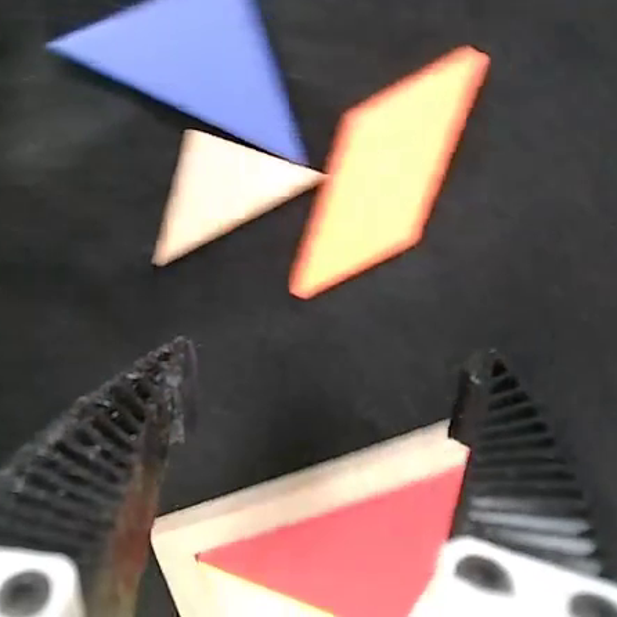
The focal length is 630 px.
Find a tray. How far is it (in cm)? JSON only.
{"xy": [258, 508], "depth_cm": 19.0}
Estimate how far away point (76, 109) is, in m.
0.16
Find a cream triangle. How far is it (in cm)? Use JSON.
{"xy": [217, 187], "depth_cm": 16.3}
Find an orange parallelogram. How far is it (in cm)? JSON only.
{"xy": [392, 166], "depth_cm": 16.7}
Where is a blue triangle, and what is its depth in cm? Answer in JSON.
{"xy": [197, 56], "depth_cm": 15.1}
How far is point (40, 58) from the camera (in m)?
0.15
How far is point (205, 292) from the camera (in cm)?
17.3
